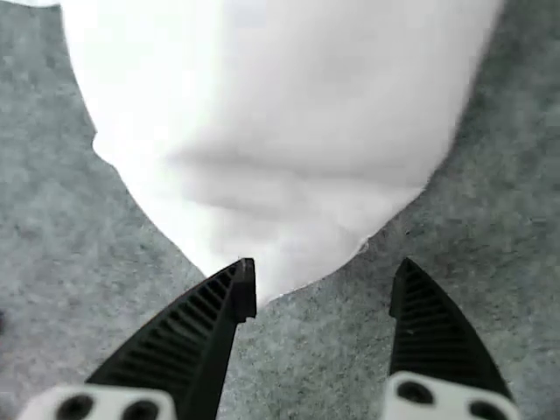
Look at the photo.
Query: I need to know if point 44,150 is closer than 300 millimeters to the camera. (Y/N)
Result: Y
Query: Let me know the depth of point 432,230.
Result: about 16 centimeters
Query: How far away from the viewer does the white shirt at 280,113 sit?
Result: about 14 centimeters
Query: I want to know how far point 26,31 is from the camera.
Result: about 14 centimeters
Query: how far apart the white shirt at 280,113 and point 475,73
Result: about 7 centimeters
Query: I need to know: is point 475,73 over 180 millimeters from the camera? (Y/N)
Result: N
